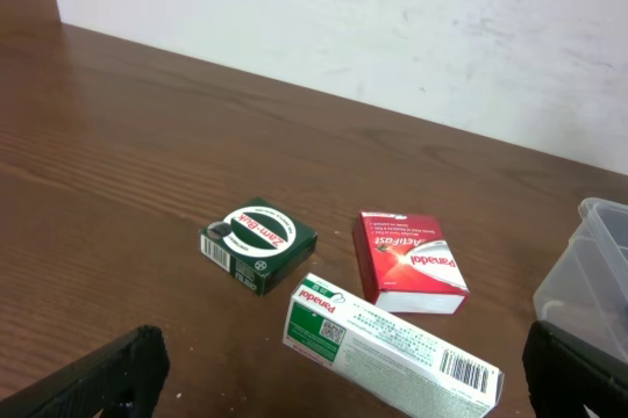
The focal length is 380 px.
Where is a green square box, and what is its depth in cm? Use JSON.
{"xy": [257, 243], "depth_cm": 27.9}
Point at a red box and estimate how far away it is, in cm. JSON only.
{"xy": [409, 273], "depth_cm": 28.1}
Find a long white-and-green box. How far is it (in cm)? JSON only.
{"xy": [418, 372], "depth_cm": 20.0}
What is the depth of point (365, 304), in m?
0.22
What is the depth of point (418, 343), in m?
0.21
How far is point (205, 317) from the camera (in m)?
0.25
